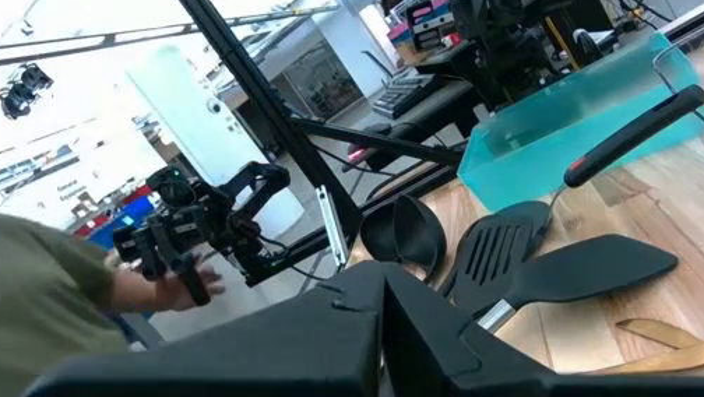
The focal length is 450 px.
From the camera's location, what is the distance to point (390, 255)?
622 millimetres

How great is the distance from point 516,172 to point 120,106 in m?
4.462

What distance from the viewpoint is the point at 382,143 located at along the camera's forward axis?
0.773 metres

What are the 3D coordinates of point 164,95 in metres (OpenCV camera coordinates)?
(-1.734, -0.947, 4.141)

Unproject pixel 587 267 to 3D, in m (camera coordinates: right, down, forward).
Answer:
(0.186, 0.055, 0.364)

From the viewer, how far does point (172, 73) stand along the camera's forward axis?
4.245 m

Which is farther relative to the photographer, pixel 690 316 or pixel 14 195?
pixel 14 195

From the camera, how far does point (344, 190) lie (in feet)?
2.737

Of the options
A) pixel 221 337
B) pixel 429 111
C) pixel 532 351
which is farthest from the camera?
pixel 429 111

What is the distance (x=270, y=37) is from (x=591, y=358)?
494.4cm

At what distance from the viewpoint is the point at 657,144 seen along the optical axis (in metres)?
0.472

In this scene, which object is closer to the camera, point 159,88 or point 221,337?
point 221,337

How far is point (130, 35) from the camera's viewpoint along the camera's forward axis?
4.110m

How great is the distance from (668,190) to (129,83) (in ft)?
14.870

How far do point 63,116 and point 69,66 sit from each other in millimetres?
462

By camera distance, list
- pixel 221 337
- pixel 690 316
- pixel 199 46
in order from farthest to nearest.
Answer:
pixel 199 46 → pixel 690 316 → pixel 221 337

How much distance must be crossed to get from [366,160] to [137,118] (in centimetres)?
388.1

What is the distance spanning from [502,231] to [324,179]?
387mm

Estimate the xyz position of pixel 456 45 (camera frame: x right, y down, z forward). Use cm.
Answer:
(22.9, -33.8, 101.4)

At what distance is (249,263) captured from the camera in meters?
0.951

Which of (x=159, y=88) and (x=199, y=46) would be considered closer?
(x=159, y=88)

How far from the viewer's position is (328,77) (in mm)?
4958

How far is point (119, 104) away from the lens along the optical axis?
165.63 inches
